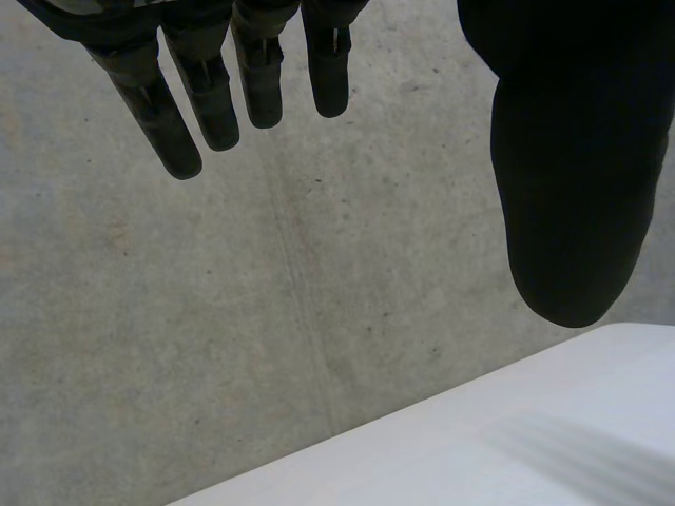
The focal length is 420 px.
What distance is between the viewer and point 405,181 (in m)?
0.767

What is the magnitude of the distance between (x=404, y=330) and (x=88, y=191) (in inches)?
21.92

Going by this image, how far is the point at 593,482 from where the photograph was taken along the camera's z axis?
41.1 centimetres

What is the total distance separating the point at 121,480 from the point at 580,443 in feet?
2.016

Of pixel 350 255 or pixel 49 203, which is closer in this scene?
pixel 49 203

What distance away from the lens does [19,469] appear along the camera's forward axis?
1.822ft

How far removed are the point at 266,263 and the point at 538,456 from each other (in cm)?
46.1

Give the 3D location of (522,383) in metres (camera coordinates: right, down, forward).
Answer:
(0.313, 0.216, 0.700)

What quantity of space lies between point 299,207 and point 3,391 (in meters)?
0.492

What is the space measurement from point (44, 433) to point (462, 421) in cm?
59.4

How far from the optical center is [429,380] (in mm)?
753

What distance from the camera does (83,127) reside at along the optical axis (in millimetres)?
609

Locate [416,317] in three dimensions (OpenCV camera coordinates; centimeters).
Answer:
(14.1, 11.2, 75.4)

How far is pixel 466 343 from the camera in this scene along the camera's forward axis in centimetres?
78.3

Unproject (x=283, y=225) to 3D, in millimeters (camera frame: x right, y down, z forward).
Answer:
(-92, -52, 692)

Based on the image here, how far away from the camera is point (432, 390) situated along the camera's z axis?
2.472ft

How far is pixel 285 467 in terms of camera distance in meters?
0.623

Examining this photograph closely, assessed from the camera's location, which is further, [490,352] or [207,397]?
[490,352]

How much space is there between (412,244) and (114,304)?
501mm

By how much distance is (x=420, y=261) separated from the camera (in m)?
0.765
